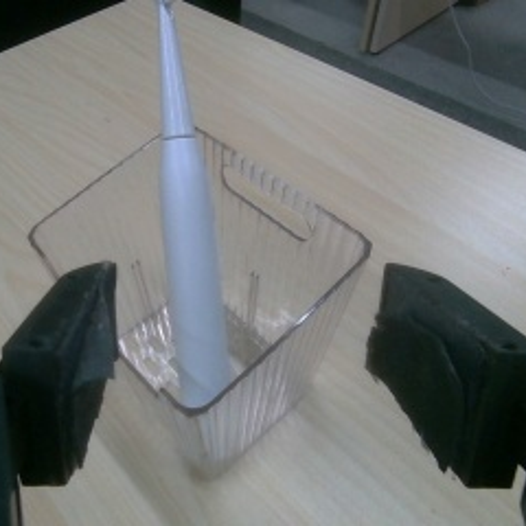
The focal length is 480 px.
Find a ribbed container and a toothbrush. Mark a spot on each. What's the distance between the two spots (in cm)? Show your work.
Ribbed container: at (292, 253), depth ~ 21.2 cm
Toothbrush: at (189, 235), depth ~ 20.8 cm
Difference in the image plane ~ 4.6 cm
Depth difference = 21.2 - 20.8 = 0.4 cm
Distance = sqrt(difference in the image plane**2 + depth difference**2) = sqrt(4.6**2 + 0.4**2) = 4.6 cm
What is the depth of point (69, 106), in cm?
43.8
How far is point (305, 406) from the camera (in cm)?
25.4
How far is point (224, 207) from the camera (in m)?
0.234
